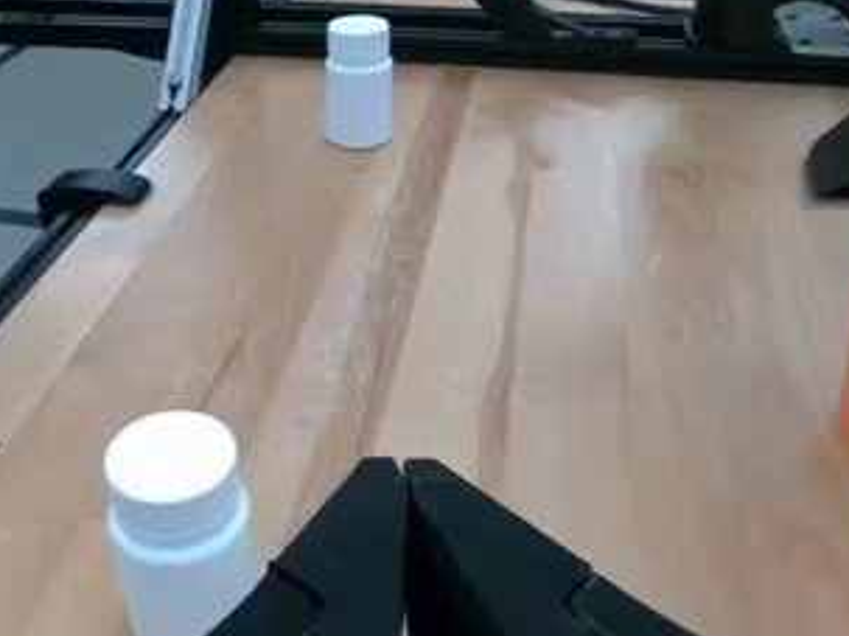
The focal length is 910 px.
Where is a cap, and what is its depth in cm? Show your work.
Pixel: (175, 455)
Edges: (106, 486), (237, 468)
Size in the image = √((237 - 106)² + (486 - 468)²) = 132 px
Actual size ≈ 3.4 cm
Depth = focal length · actual size / size in the image = 910 · 3.4 / 132 = 23.4 cm
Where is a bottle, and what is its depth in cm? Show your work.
Pixel: (180, 519)
Edges: (114, 548), (248, 518)
Size in the image = √((248 - 114)² + (548 - 518)²) = 137 px
Actual size ≈ 3.7 cm
Depth = focal length · actual size / size in the image = 910 · 3.7 / 137 = 24.6 cm
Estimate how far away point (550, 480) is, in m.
0.325
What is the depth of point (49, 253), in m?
0.463
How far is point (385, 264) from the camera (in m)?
0.443
